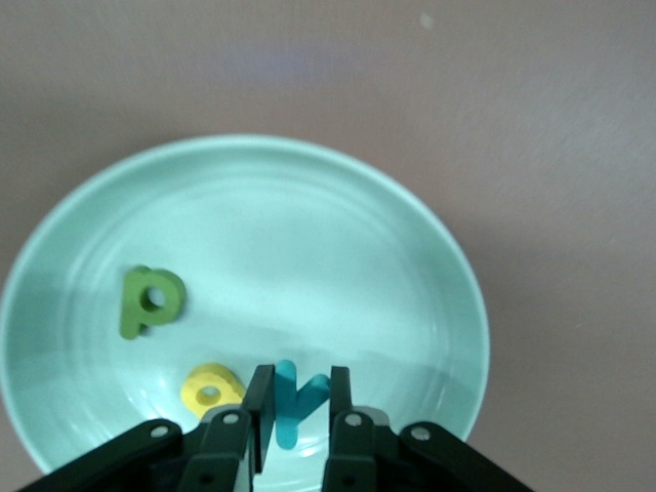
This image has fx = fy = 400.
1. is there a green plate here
yes
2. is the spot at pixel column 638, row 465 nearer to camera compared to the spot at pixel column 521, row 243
no
